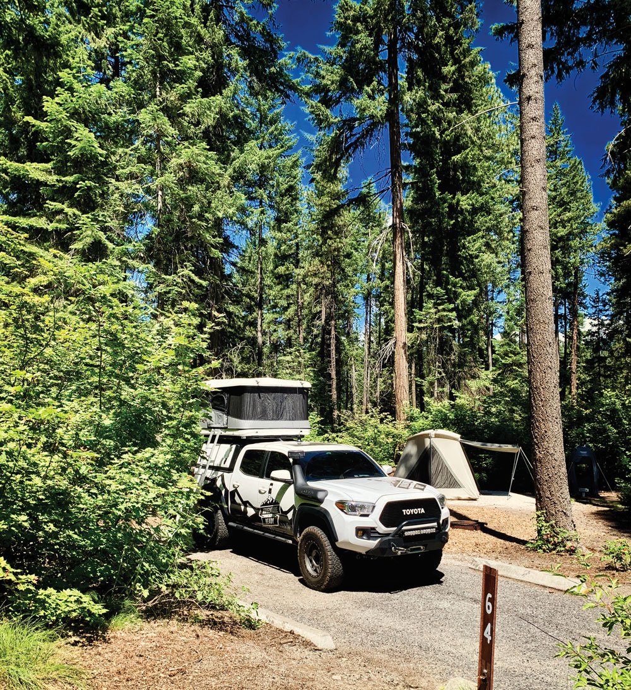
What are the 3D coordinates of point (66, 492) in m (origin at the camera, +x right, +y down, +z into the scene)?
(-2.15, 1.27, 4.19)

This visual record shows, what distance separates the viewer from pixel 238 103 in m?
18.2

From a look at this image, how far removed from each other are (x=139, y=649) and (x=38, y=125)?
14.1 m

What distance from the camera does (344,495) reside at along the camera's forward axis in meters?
6.58

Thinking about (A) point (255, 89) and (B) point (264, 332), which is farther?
(B) point (264, 332)

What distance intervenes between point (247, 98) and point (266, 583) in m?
17.9

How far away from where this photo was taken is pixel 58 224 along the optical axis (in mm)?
13383

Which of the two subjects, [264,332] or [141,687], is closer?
[141,687]

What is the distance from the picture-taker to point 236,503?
8.60 m

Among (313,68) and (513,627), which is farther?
(313,68)

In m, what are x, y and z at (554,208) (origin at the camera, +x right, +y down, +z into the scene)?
(15.35, -8.78, 31.20)

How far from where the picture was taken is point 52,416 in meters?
4.19

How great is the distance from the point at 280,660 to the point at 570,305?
122 ft

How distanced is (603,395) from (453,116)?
36.8ft

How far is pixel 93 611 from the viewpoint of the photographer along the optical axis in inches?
158

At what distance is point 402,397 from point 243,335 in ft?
50.9

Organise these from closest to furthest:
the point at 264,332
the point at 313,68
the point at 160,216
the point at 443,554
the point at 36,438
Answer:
1. the point at 36,438
2. the point at 443,554
3. the point at 160,216
4. the point at 313,68
5. the point at 264,332

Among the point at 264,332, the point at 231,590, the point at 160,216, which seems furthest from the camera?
the point at 264,332

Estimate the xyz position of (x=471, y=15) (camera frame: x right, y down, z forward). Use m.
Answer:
(5.60, -11.82, 17.41)

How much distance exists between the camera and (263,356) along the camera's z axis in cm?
3666

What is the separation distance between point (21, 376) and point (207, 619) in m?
3.05

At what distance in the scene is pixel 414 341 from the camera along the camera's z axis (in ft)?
78.4

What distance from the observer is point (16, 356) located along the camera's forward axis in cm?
492
